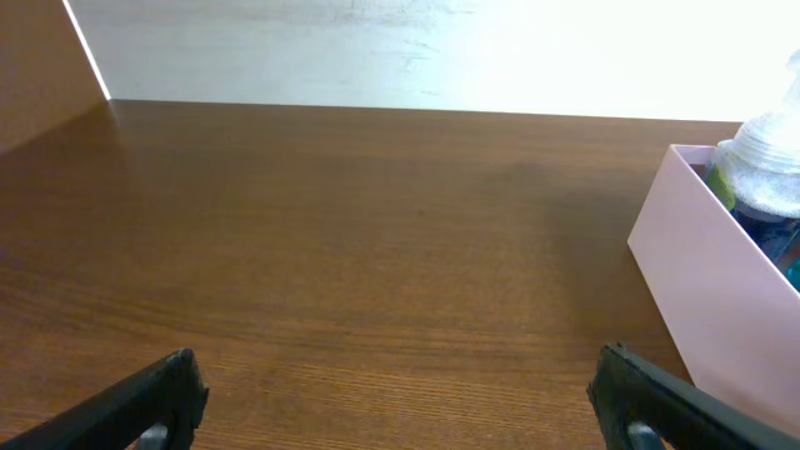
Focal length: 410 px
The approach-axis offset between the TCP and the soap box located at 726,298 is 11 centimeters.
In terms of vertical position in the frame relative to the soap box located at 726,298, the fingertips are further down.
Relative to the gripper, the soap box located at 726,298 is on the right.
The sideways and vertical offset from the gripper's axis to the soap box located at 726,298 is 18 centimeters to the right and 6 centimeters down.
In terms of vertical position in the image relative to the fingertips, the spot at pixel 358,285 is further up.
